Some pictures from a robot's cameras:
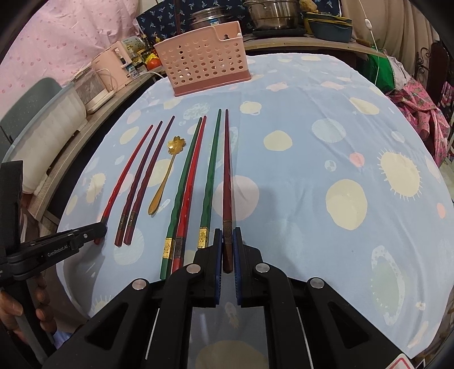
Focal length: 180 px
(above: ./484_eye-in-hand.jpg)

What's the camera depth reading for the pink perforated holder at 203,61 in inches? 11.5
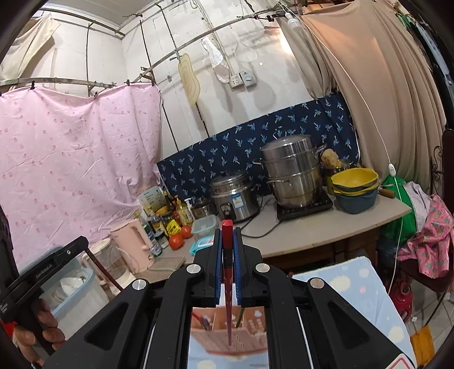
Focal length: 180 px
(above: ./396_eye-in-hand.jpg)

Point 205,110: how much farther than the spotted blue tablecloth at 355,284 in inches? 33.7
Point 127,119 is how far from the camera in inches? 39.1
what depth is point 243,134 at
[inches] 42.6
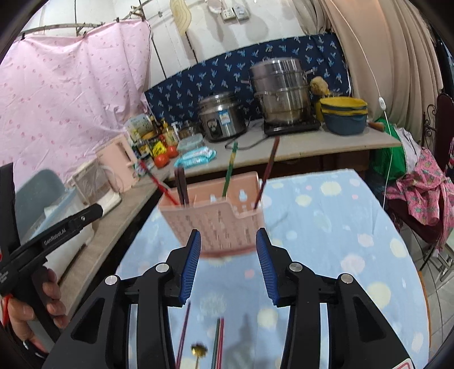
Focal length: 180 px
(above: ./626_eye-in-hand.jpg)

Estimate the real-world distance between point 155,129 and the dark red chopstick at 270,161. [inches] 41.9
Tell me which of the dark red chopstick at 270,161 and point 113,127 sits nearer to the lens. dark red chopstick at 270,161
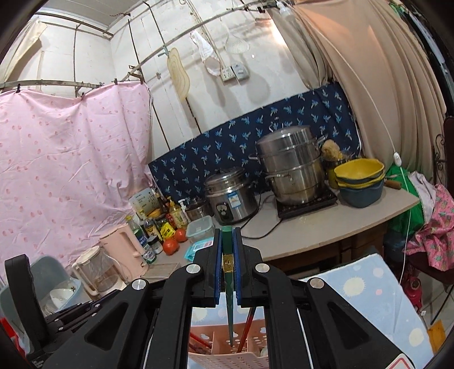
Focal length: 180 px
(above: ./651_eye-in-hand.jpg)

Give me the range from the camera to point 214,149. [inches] 42.8
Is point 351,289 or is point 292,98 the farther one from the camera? point 292,98
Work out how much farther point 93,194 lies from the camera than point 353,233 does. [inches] 10.0
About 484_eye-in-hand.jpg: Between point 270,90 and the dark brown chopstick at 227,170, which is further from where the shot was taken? point 270,90
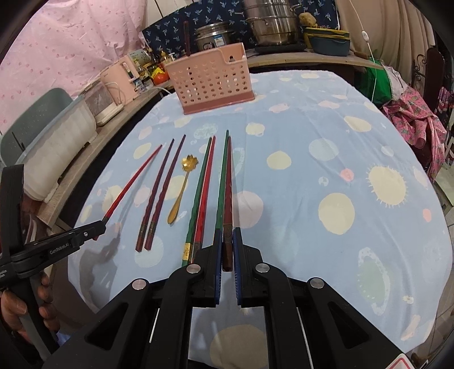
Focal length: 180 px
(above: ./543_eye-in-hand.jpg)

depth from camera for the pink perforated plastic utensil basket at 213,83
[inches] 13.6
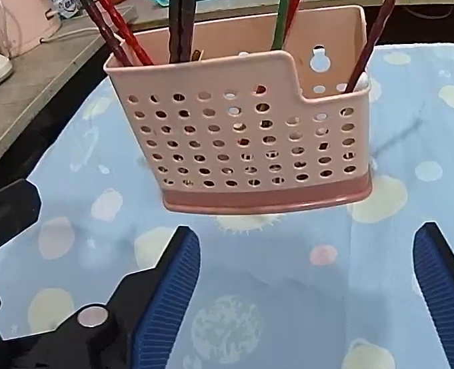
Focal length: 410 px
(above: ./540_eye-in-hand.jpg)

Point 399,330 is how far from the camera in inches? 9.4
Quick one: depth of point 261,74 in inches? 10.0
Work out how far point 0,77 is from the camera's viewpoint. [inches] 24.2
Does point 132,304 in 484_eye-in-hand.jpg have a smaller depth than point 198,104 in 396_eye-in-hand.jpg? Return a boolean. true
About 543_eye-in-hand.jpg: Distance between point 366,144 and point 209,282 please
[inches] 11.1
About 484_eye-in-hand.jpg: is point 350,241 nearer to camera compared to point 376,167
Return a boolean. true
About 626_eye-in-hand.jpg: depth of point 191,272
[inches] 3.3
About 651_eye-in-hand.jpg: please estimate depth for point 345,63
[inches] 24.2
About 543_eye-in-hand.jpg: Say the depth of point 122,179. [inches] 12.3
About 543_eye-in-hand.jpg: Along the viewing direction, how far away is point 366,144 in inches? 7.9
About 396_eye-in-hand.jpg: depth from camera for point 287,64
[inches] 37.9
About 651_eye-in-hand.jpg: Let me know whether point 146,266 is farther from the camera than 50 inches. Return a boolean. false
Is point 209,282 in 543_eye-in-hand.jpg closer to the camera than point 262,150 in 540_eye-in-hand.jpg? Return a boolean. true
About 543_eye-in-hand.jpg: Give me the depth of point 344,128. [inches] 9.2
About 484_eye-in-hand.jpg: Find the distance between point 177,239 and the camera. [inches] 5.9
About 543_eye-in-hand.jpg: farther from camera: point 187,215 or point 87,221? point 87,221
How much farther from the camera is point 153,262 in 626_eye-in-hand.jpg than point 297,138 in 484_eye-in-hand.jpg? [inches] 7.4
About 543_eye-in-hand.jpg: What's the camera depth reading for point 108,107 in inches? 23.6
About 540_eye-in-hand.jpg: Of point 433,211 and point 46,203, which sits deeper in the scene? point 46,203
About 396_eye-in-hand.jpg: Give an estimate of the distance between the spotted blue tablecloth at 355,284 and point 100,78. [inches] 74.4
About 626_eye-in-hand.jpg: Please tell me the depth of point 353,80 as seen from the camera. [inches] 26.9
